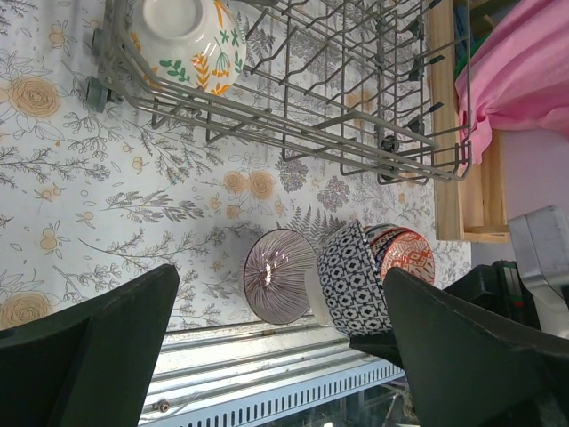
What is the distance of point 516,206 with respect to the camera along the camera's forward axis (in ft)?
2.717

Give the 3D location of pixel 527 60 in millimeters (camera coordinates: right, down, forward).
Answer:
(471, -310, 665)

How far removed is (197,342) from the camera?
1.320 feet

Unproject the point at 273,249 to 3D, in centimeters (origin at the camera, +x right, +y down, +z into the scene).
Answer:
(-1.7, 3.9, 44.3)

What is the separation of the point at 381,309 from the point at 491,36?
66.2 cm

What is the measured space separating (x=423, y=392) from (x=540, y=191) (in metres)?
0.892

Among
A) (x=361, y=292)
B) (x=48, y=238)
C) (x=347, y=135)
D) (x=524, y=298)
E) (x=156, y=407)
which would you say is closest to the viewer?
(x=524, y=298)

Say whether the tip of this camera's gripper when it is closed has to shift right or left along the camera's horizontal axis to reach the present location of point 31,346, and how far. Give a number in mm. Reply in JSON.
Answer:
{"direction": "left", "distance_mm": 40}

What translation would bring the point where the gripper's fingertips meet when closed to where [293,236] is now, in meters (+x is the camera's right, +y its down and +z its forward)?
(0.013, 0.003, 0.281)

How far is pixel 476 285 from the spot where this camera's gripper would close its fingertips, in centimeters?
14.1

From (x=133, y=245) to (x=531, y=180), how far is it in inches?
34.29

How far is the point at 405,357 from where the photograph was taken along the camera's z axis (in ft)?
0.370

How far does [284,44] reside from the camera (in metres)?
0.492

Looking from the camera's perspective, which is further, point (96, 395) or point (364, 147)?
point (364, 147)

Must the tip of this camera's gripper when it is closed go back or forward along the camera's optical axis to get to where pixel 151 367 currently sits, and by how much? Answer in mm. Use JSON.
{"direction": "back", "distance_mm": 33}

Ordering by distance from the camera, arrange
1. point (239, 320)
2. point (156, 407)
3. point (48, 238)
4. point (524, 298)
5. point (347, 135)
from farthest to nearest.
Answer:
point (347, 135) > point (239, 320) > point (156, 407) > point (48, 238) > point (524, 298)

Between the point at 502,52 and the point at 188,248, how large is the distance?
2.224ft

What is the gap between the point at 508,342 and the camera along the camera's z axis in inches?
2.45

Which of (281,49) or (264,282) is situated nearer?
(264,282)

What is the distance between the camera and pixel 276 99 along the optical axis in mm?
465

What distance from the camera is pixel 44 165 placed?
12.73 inches

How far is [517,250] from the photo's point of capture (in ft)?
0.558

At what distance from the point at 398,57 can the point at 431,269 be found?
1.472ft

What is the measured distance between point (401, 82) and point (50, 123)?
0.563 meters

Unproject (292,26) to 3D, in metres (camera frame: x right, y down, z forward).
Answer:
(0.009, -0.295, 0.524)

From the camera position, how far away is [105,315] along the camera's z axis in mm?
86
